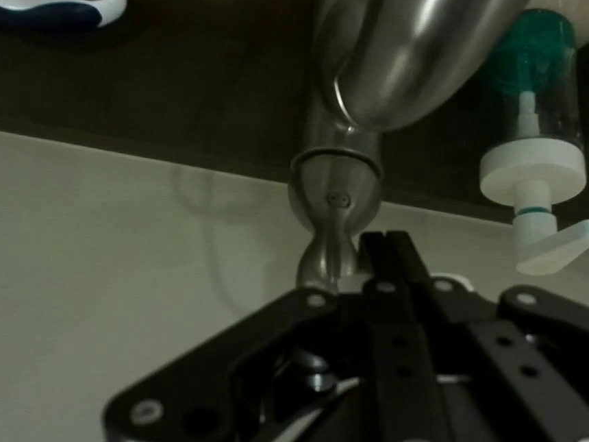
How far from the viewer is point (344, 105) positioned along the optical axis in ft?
0.59

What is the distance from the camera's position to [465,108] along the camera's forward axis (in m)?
0.38

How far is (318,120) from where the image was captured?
0.26 meters

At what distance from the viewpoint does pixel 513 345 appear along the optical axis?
9.6cm

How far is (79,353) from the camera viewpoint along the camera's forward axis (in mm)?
323

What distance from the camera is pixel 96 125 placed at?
14.28 inches

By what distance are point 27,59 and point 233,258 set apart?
209mm

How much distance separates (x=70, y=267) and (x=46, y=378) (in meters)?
0.07

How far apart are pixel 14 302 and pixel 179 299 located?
0.346ft

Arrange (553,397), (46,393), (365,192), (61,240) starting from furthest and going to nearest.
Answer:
(61,240), (46,393), (365,192), (553,397)

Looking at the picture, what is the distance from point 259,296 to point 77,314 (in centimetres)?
12.0

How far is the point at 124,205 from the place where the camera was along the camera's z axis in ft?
1.17

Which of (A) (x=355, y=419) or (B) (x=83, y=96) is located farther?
(B) (x=83, y=96)

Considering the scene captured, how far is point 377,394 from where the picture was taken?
8.3 centimetres

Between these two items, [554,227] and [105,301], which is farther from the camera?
[105,301]

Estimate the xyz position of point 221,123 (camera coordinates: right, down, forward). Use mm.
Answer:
(-54, -72, 371)

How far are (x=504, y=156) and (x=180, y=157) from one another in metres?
0.22

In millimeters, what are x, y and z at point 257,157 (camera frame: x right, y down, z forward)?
(-27, -47, 367)

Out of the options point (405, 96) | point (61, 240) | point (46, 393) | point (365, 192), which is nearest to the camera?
point (405, 96)

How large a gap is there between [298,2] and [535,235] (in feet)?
0.71

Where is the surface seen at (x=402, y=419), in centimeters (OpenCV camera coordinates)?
(1.6, 2.9, 7.5)

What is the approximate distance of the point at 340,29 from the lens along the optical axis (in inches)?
10.29

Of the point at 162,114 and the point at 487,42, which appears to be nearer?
the point at 487,42
